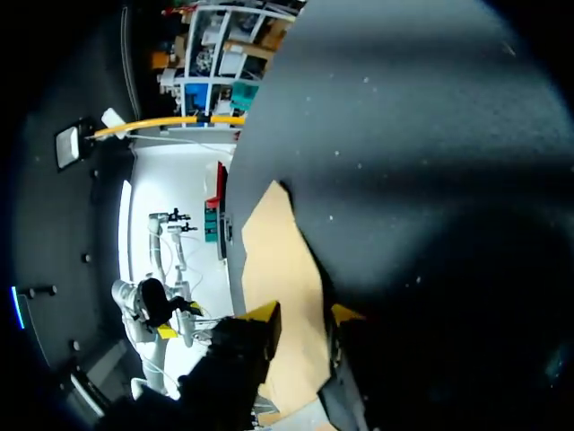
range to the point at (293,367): 14.9 cm
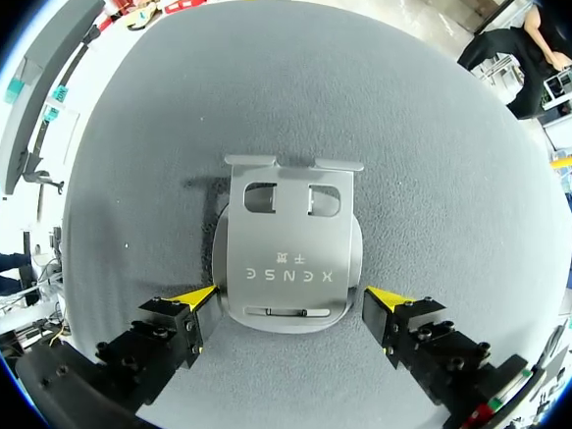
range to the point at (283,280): 9.3 cm
